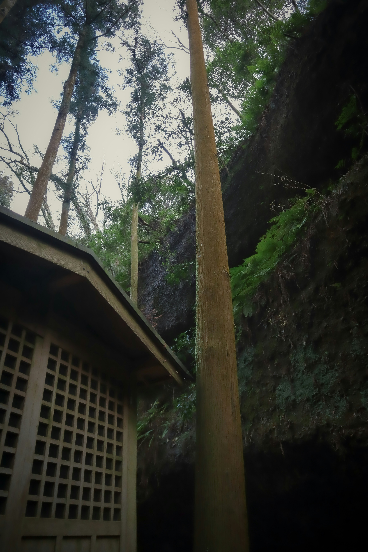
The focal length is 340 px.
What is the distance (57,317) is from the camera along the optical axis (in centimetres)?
452

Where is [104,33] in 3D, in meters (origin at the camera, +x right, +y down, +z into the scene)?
(-3.63, -11.10, 15.44)

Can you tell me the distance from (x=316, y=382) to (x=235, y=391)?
1646mm

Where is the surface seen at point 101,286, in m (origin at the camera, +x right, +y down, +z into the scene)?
(-1.07, 0.14, 4.36)

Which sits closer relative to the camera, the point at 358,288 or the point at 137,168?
the point at 358,288

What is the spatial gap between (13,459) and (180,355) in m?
5.21

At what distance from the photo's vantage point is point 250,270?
6844 mm

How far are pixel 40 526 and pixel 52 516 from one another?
0.55 feet

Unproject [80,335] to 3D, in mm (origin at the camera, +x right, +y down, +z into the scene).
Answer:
(-1481, 848, 4844)

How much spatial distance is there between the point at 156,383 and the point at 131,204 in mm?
9709

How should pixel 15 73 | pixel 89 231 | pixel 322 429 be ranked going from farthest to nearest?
pixel 89 231 → pixel 15 73 → pixel 322 429

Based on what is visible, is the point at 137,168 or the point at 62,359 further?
the point at 137,168

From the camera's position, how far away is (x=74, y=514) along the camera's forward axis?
13.0ft

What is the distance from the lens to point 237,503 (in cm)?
285

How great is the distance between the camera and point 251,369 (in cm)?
584

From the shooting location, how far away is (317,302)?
5051mm

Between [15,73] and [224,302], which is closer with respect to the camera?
[224,302]

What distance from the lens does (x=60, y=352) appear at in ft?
14.5

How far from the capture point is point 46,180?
10273 mm

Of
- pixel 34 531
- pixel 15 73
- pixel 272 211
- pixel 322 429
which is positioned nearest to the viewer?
pixel 34 531

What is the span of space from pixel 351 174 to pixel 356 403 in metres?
3.37

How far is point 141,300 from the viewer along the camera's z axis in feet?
39.8

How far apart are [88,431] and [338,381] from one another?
11.0ft
